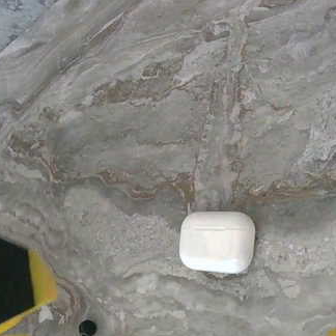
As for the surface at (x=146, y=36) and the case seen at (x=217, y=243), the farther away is the surface at (x=146, y=36).
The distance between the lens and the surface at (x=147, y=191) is 37.0 cm.
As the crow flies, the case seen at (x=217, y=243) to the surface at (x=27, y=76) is 39.2 cm.
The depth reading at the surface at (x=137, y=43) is 44.0 cm.
